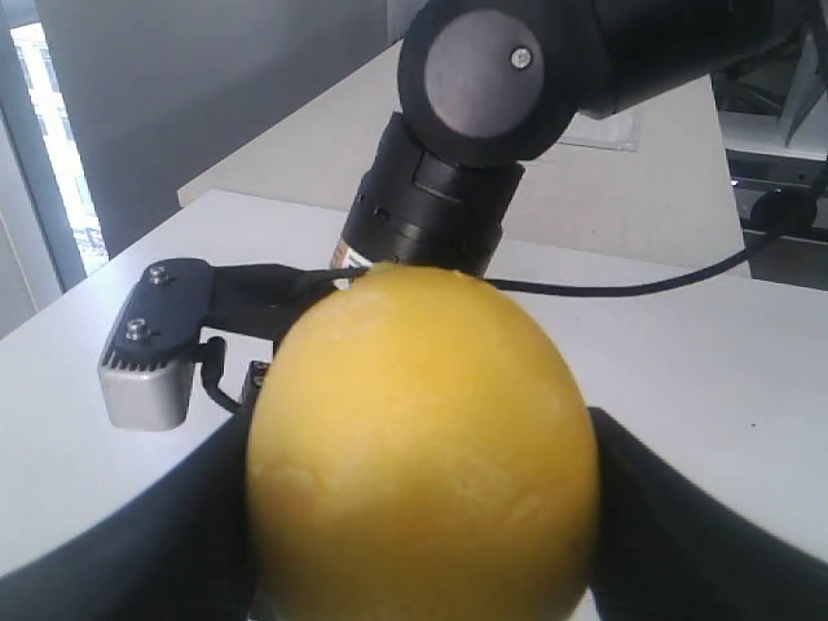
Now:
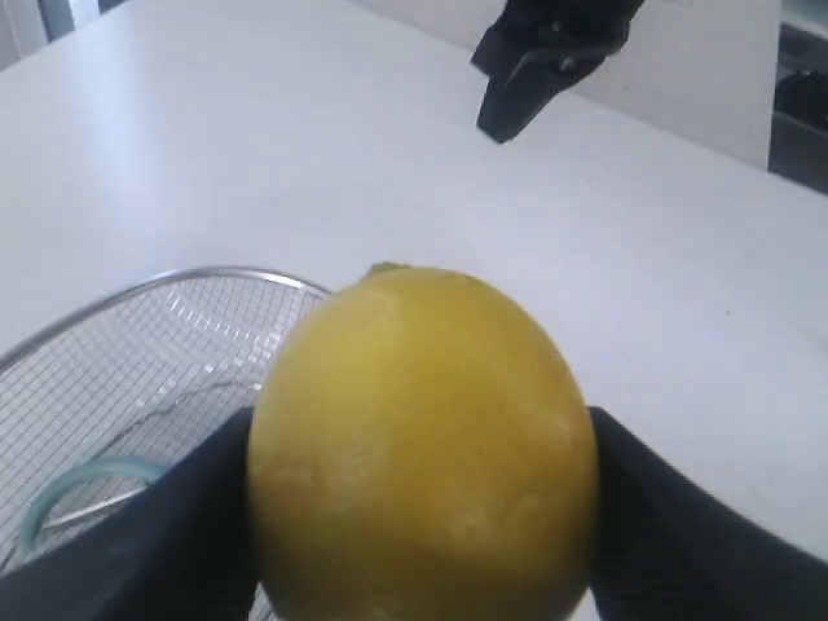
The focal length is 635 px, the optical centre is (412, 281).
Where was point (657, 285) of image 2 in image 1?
[670, 403]
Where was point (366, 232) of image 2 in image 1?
hidden
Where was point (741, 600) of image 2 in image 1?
on the gripper
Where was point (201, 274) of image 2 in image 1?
hidden
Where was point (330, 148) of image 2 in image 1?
hidden
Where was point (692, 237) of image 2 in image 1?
[693, 350]
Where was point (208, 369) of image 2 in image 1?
hidden
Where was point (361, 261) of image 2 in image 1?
hidden
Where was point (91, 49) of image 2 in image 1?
[96, 291]
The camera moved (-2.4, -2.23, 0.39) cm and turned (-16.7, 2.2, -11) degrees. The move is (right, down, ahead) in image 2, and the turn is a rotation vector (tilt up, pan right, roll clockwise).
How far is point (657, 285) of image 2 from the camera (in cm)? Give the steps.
In image 1: (670, 403)
Lens distortion: small
Without the rotation = (670, 403) rotated by (16.7, -2.2, 11) degrees = (627, 260)
Shift in x = 627 - 657 = -30 px
Pixels from centre = 627 - 412 = 215 px
Depth = (focal length * move right - pixels from centre * move ahead) / shift = (635 * (-2.4) - 215 * 0.39) / (-30) = (-1524 - 83.85) / (-30) = -1607.85 / (-30) = 53.6 cm
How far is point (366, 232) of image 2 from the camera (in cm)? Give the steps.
In image 1: hidden, so can't triangulate
Depth by eye: about 52.7 cm
